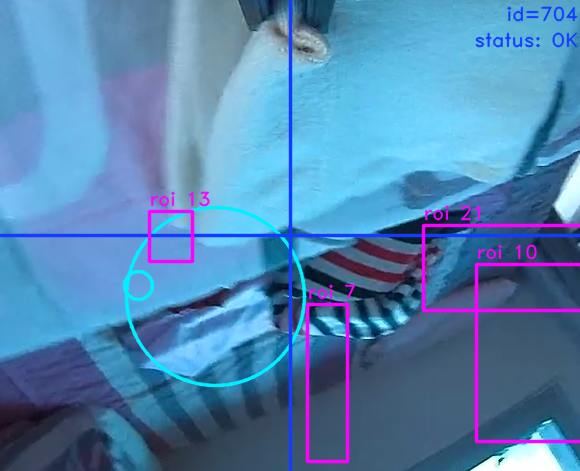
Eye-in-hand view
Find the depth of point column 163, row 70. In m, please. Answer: ~0.216 m
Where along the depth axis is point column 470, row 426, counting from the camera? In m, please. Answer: ~1.695 m
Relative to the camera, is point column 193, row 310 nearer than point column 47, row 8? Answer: No
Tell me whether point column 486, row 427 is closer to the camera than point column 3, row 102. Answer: No
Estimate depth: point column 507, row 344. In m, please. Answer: ~1.804 m
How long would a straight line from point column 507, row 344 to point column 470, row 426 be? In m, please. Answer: ~0.317 m
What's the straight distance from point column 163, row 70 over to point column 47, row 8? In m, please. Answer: ~0.058 m
